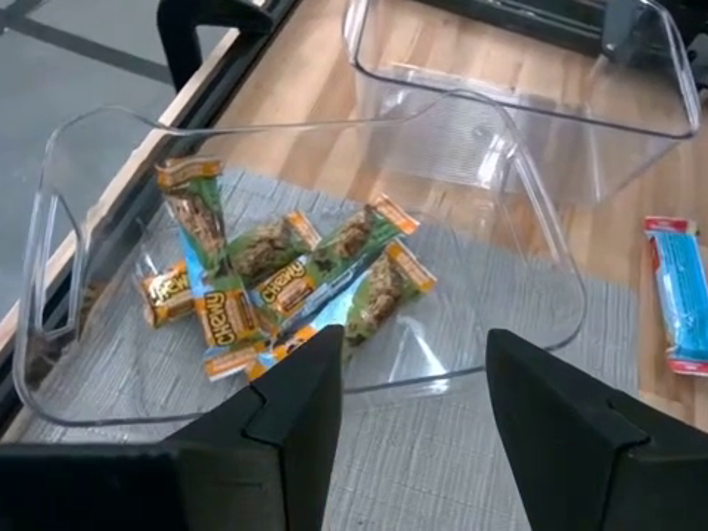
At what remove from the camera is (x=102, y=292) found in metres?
0.34

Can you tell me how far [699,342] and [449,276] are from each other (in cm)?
18.1

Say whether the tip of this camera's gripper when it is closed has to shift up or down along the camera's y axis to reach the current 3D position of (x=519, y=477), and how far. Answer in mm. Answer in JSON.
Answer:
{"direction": "down", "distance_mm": 19}

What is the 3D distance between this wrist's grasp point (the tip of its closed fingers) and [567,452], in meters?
0.04

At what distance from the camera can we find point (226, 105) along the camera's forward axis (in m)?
0.43

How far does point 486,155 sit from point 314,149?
0.476ft

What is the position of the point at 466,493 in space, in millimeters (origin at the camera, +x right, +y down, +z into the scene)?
(69, 139, 285)

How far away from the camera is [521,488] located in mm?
86

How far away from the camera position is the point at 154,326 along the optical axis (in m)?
0.32

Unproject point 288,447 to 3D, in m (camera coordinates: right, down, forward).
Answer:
(-0.008, 0.024, 0.062)

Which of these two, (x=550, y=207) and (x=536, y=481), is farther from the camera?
(x=550, y=207)

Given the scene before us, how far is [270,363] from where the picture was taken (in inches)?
11.92

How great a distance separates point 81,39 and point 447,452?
1.99 meters

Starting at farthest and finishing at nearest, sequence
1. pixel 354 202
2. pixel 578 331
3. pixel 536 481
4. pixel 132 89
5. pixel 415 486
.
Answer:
pixel 132 89, pixel 354 202, pixel 578 331, pixel 415 486, pixel 536 481

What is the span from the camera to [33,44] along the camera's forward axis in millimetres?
1710

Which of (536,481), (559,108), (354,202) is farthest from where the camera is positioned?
(559,108)

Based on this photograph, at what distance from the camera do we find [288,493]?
0.206ft

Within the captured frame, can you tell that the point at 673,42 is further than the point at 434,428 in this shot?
Yes

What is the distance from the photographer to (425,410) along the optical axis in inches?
12.17

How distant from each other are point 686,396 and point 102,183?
0.46 m

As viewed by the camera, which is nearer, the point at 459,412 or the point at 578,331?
the point at 459,412

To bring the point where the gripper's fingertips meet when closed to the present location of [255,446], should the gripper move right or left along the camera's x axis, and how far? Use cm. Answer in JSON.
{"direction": "left", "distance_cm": 2.8}

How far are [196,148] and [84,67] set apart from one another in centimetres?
159.9

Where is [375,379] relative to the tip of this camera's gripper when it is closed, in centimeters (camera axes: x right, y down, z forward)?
(-0.2, 5.6, 20.9)

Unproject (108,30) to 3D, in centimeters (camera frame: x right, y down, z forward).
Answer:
(-88.1, -84.6, 176.0)

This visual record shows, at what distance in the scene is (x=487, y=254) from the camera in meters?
0.37
